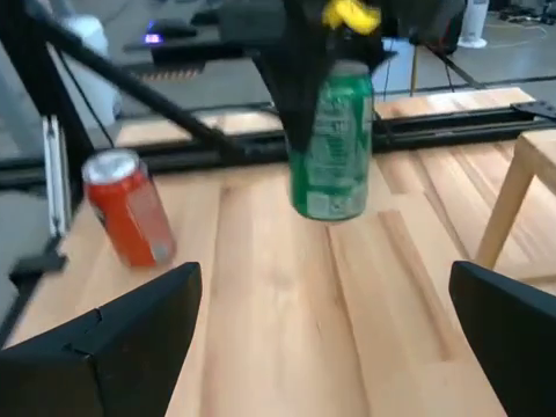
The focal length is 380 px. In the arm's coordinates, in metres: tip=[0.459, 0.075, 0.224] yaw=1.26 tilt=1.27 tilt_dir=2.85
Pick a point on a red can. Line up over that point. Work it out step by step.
Red can: at (121, 191)
Spot straight below the gripper: below the picture
Gap right in the picture ≈ -0.185 m
Gap up in the picture ≈ 0.220 m
Picture right, in the arm's axes = (cos(yaw), sin(yaw)) = (cos(1.26), sin(1.26)) = (0.306, 0.952)
Picture up, in the arm's axes = (-sin(yaw), cos(yaw)) = (-0.952, 0.306)
Move = gap right × picture right + gap up × picture up = -0.185 × (0.306, 0.952) + 0.220 × (-0.952, 0.306) = (-0.266, -0.109) m
New position = tip + move = (0.459, 0.075) + (-0.266, -0.109) = (0.193, -0.034) m
Length of the move = √((-0.266)² + (-0.109)²) = 0.287 m
Lined up before the move (within 0.02 m)? 0.287 ≥ 0.02, so no
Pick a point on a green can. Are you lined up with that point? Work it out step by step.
Green can: at (329, 167)
Spot straight below the gripper: below the picture
Gap right in the picture ≈ 0.012 m
Gap up in the picture ≈ 0.174 m
Picture right, in the arm's axes = (cos(yaw), sin(yaw)) = (cos(1.26), sin(1.26)) = (0.306, 0.952)
Picture up, in the arm's axes = (-sin(yaw), cos(yaw)) = (-0.952, 0.306)
Move = gap right × picture right + gap up × picture up = 0.012 × (0.306, 0.952) + 0.174 × (-0.952, 0.306) = (-0.162, 0.065) m
New position = tip + move = (0.459, 0.075) + (-0.162, 0.065) = (0.297, 0.140) m
Length of the move = √((-0.162)² + 0.065²) = 0.175 m
Lined up (within 0.02 m)? 0.175 ≥ 0.02, so no
